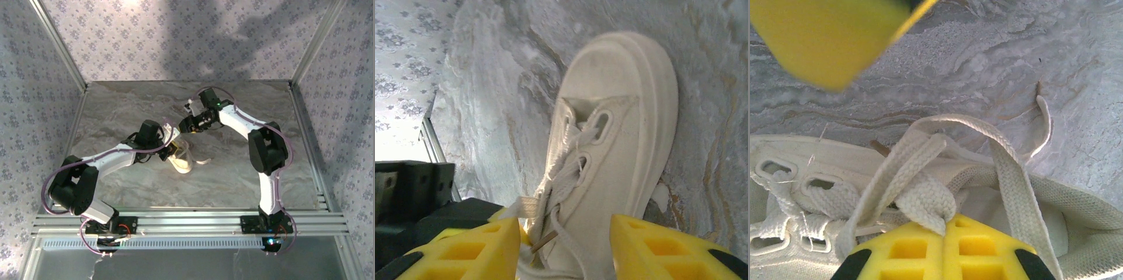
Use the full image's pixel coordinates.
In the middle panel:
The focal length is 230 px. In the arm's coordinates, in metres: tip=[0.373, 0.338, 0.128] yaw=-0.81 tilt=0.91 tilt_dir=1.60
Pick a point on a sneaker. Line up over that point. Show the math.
Sneaker: at (625, 111)
Where the gripper would land: (664, 197)
Error right in the picture ≈ -0.001 m
Error up in the picture ≈ 0.058 m
Picture right, in the arm's axes = (cos(yaw), sin(yaw)) = (cos(-0.81), sin(-0.81)) = (0.689, -0.724)
Picture up, in the arm's axes = (-sin(yaw), cos(yaw)) = (0.724, 0.689)
Move = error right * picture right + error up * picture up = -0.001 * (0.689, -0.724) + 0.058 * (0.724, 0.689) = (0.041, 0.041) m
New position = tip + move = (0.373, 0.338) + (0.041, 0.041) = (0.414, 0.379) m
Length of the move = sqrt(0.041^2 + 0.041^2) = 0.058 m
Lined up already (within 0.02 m)? 0.058 >= 0.02, so no
